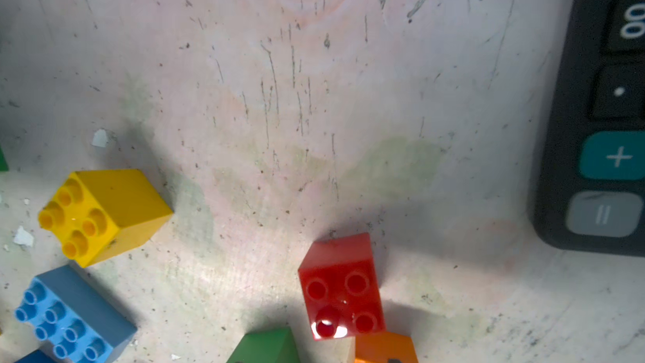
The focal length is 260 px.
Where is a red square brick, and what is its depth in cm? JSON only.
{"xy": [341, 288], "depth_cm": 11.1}
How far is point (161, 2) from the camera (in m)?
0.140
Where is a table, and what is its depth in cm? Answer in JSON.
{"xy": [296, 121], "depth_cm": 13.9}
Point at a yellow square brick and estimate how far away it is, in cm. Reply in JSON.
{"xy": [105, 214], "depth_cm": 12.5}
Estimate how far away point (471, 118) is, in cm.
12.5
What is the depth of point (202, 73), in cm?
14.3
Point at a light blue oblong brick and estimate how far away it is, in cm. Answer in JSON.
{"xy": [72, 320], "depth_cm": 16.7}
